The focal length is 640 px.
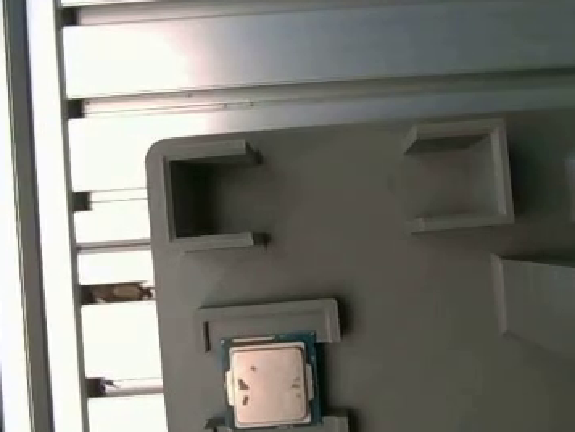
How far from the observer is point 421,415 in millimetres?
261

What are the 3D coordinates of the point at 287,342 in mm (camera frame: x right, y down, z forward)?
(0, 50, 253)

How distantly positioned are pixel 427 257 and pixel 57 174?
0.161m

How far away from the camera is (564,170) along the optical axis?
0.850ft

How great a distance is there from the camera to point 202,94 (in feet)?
0.913

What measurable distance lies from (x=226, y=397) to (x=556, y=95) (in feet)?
0.617

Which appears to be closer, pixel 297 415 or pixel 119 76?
pixel 297 415

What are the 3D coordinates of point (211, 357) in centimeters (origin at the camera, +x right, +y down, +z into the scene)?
(-3.1, 5.8, 26.7)

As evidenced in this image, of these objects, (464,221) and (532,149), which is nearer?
(464,221)

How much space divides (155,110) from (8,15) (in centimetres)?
7.6

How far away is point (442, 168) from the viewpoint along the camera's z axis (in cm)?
26.1

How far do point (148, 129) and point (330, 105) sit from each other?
0.258ft

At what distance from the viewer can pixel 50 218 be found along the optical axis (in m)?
0.281

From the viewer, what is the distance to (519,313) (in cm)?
23.8

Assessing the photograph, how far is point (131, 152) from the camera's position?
0.915ft

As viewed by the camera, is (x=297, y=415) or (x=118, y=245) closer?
(x=297, y=415)

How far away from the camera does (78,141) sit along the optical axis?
0.920ft

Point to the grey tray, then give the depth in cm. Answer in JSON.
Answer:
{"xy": [440, 329], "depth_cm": 26.1}
